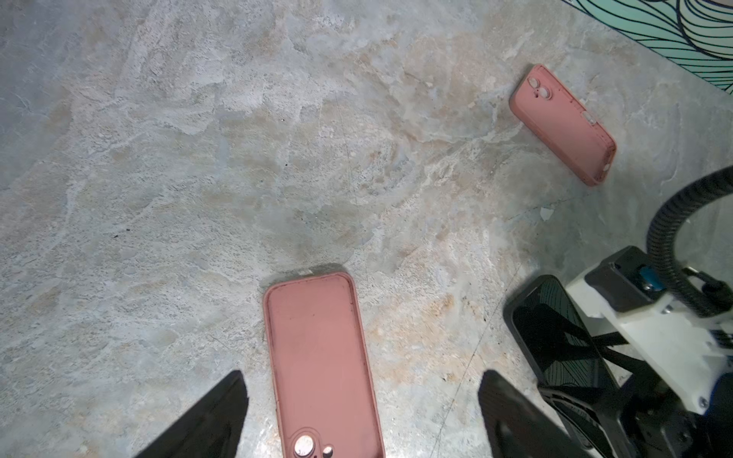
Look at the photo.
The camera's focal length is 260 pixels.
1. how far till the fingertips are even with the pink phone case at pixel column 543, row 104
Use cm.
Looks like 28.9 cm.
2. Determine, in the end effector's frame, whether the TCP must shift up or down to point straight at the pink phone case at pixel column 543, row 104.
You'd move up.
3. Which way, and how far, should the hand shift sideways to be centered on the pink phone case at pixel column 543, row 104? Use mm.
231 mm to the right, more or less.
